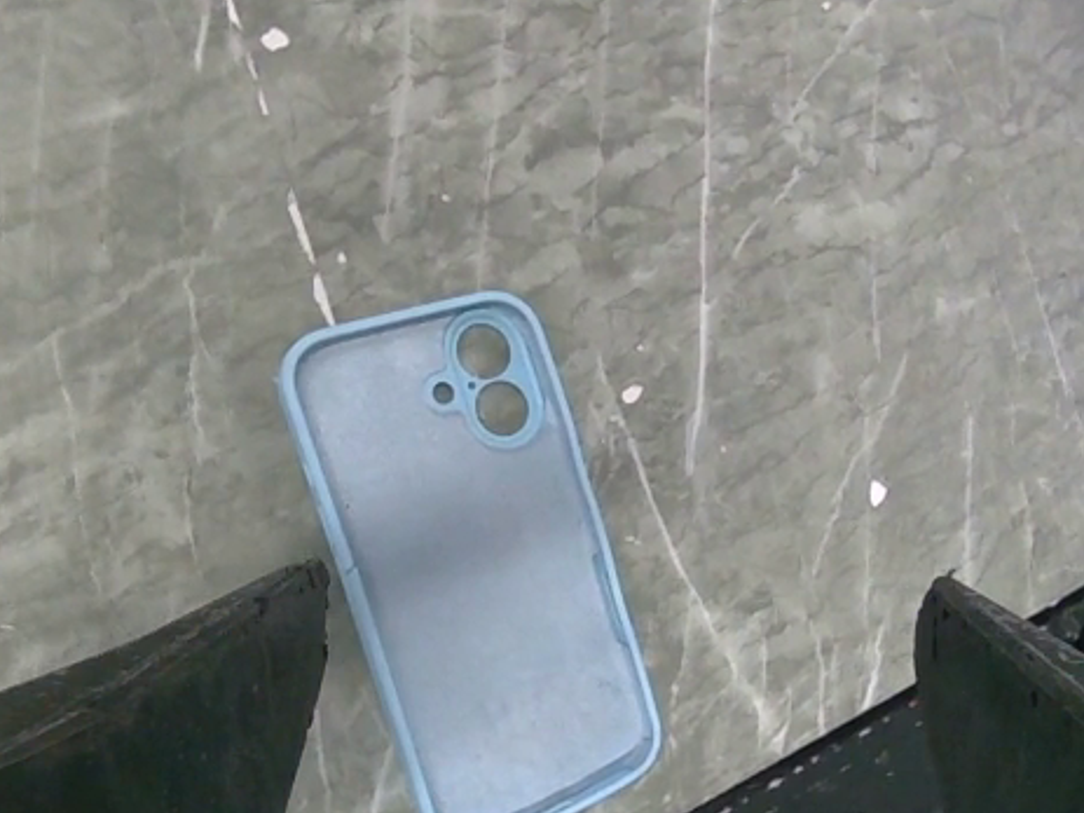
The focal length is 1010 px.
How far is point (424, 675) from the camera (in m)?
0.284
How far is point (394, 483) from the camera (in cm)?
28.2
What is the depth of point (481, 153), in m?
0.303
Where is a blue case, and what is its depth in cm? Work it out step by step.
Position in the image: (424, 401)
Edge pixels: (351, 610), (603, 529)
Apparent size = √((603 - 351)² + (610 - 529)²) = 265 px
Actual size ≈ 7.8 cm
Depth = focal length × actual size / apparent size = 1010 × 7.8 / 265 = 29.7 cm
